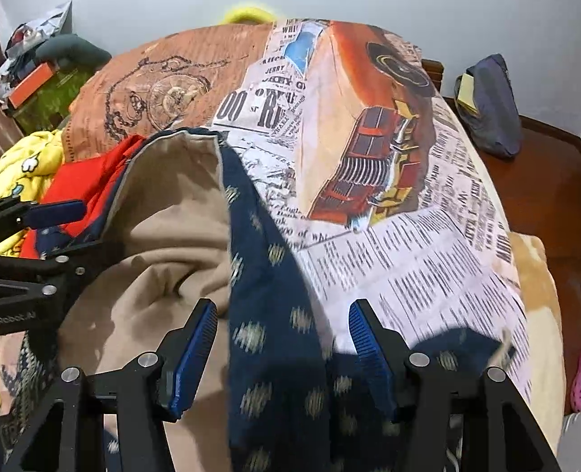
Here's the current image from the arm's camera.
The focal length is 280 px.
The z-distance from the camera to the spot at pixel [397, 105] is 343 mm.
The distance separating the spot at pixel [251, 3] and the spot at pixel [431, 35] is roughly 731 mm.
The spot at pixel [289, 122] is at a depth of 324 mm.
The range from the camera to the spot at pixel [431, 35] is 795 mm.
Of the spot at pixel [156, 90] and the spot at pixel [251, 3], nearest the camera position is the spot at pixel [156, 90].
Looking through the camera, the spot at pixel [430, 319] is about 164 mm away.
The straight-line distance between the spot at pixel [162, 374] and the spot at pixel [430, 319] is 164 mm.
